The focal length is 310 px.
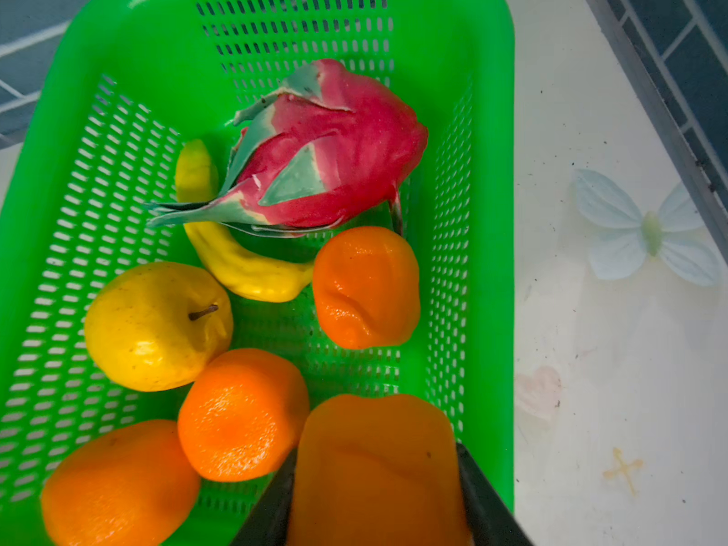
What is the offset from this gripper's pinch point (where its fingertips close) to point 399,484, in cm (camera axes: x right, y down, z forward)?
(0.7, -0.8, -2.3)

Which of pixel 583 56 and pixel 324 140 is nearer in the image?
pixel 324 140

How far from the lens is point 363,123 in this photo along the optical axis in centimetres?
17.3

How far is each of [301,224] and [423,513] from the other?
0.166 metres

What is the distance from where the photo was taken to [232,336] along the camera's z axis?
236mm

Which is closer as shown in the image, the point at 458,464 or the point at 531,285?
the point at 458,464

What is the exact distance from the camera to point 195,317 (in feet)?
0.624

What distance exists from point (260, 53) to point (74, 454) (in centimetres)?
25.9

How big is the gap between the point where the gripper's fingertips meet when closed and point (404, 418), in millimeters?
24

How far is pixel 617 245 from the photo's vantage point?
0.224 metres

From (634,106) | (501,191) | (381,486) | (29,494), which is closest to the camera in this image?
(381,486)

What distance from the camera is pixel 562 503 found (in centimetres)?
19.0

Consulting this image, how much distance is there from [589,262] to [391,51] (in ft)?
0.655

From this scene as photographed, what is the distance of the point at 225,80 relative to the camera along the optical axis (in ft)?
0.801

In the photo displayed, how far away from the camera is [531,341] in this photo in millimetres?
215

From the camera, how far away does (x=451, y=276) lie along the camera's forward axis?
17.0 centimetres

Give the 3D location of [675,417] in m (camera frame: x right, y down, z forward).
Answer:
(0.207, 0.089, 0.194)

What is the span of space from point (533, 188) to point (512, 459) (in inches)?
7.75

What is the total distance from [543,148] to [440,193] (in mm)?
109

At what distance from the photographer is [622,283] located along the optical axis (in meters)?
0.217

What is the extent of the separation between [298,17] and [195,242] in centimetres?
15.5

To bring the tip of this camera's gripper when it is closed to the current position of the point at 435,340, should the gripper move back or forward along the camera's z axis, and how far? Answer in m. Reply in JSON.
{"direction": "forward", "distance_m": 0.099}

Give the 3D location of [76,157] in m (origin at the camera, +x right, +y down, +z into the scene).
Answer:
(-0.171, -0.064, 0.191)

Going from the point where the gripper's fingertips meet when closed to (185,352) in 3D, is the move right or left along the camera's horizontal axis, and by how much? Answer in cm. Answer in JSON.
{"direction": "left", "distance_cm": 10.4}

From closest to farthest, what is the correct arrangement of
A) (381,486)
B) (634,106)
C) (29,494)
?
(381,486), (29,494), (634,106)

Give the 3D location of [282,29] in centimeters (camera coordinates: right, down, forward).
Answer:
(-5.3, -15.1, 21.2)

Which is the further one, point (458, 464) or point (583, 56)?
point (583, 56)
